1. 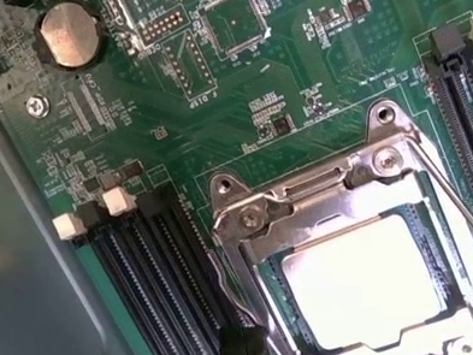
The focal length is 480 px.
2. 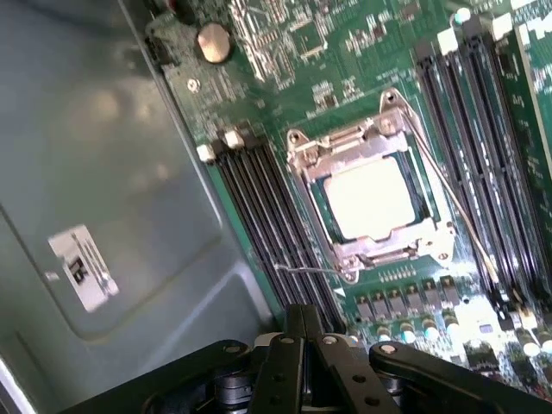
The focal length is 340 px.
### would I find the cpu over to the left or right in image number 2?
Right.

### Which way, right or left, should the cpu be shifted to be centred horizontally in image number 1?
Left.

